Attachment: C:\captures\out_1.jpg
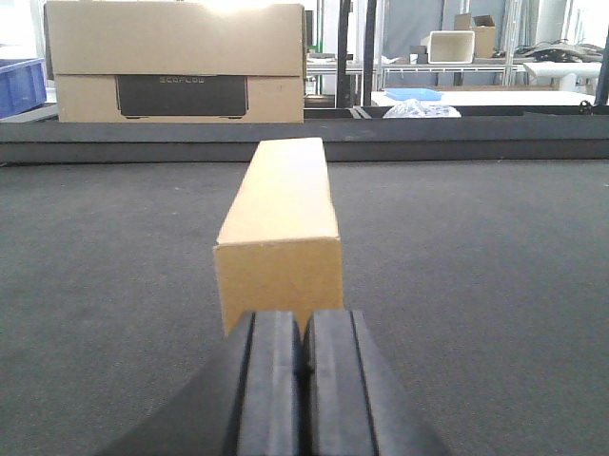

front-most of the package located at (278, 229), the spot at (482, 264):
package located at (278, 229)
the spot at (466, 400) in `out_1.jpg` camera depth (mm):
320
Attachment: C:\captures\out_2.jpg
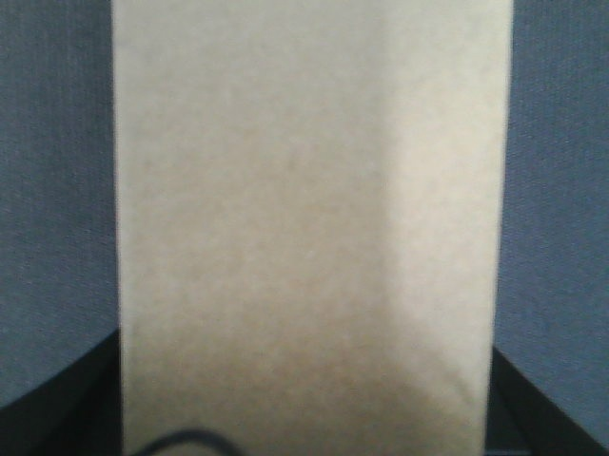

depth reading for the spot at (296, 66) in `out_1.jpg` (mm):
902
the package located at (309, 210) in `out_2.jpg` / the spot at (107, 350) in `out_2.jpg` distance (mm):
49
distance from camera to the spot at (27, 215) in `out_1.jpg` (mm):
663
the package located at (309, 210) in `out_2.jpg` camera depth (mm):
69
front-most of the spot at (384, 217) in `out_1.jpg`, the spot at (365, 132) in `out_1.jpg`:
spot at (384, 217) in `out_1.jpg`
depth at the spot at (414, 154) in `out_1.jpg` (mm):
938
